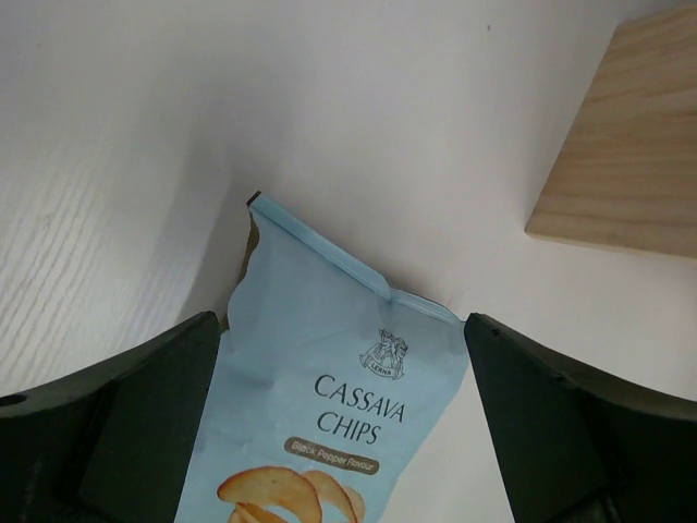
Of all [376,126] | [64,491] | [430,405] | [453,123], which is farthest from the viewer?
[453,123]

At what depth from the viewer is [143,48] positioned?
0.730 ft

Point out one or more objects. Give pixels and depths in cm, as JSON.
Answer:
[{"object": "bag", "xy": [327, 425], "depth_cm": 22.1}, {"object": "shelf", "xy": [632, 142], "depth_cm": 31.2}]

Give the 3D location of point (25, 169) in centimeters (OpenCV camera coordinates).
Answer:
(-16.3, -4.8, 21.1)

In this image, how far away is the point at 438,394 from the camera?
0.26 m

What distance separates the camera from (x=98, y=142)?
22.2 centimetres

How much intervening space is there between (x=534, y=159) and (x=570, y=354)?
204 mm

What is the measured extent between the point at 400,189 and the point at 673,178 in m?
0.18

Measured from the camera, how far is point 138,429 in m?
0.09

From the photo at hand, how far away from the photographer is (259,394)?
0.684 feet

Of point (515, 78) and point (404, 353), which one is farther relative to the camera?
point (515, 78)

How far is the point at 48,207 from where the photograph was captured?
218 mm

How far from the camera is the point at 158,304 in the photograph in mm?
250

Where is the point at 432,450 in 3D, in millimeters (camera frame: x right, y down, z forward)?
(72, 162, 369)

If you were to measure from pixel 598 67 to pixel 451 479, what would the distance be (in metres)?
0.39

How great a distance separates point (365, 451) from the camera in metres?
0.24

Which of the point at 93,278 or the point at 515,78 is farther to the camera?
the point at 515,78

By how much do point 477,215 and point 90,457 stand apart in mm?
312
